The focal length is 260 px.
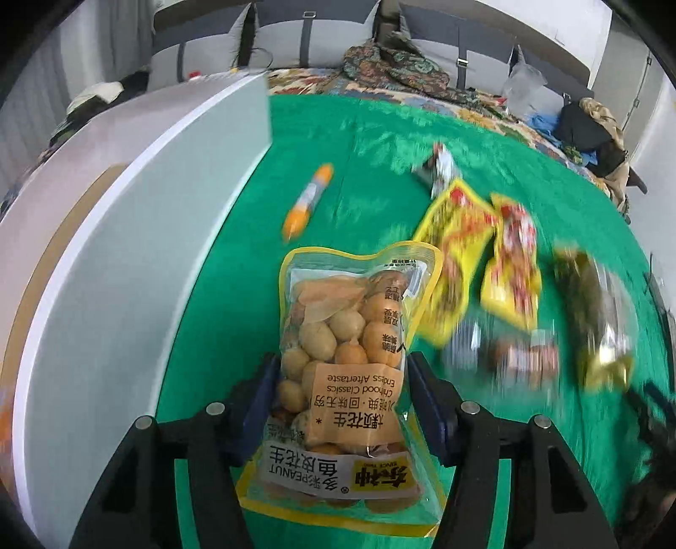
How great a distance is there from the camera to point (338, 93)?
59.9 cm

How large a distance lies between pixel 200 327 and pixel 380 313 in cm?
12.1

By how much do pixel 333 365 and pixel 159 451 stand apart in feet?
0.22

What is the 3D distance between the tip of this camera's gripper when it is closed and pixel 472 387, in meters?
0.09

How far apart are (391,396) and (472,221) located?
0.18 m

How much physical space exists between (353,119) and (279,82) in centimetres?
59.1

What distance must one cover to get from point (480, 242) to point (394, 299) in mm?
137

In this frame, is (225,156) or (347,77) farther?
(347,77)

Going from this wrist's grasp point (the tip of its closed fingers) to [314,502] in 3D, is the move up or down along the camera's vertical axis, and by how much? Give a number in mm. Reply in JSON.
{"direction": "down", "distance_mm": 43}

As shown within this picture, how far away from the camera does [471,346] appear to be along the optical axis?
156 mm

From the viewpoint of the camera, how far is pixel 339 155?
10.58 inches

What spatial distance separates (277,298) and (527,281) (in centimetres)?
19.6

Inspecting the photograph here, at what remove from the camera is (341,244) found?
0.651ft

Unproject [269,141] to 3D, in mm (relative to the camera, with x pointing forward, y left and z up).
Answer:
(267, 85, 178)

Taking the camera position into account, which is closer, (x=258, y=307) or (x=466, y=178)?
(x=258, y=307)

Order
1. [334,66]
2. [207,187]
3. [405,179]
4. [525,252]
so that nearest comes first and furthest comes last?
1. [207,187]
2. [525,252]
3. [405,179]
4. [334,66]

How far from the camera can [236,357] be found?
0.486 ft

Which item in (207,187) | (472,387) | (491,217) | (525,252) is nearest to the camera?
(472,387)

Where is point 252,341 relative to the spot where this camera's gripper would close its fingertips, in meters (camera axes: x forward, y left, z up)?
(0.024, 0.056, 0.003)

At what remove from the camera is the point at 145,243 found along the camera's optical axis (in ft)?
0.36

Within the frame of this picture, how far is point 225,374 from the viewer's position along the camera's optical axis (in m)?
0.14

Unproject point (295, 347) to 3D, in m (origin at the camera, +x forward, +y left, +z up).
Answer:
(0.103, 0.019, -0.023)

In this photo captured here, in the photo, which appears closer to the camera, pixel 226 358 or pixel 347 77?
pixel 226 358

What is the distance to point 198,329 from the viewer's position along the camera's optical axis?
0.15m

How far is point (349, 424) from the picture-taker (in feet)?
0.26

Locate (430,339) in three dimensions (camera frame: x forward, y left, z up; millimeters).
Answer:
(161, -58, -32)

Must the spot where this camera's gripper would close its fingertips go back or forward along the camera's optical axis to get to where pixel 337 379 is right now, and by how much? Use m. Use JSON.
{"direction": "back", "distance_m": 0.041}
